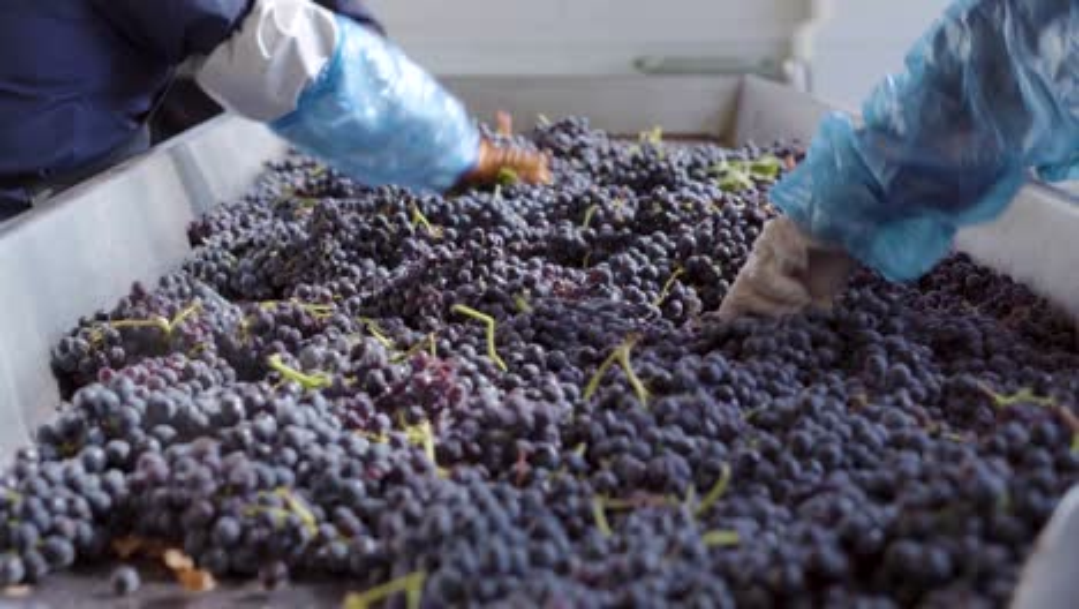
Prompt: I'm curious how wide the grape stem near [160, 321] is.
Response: 1.6 cm.

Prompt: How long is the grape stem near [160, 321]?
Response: 6.4 cm.

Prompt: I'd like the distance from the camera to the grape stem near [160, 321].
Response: 122.0 cm.

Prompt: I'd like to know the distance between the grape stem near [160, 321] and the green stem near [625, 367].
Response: 35.8 cm.

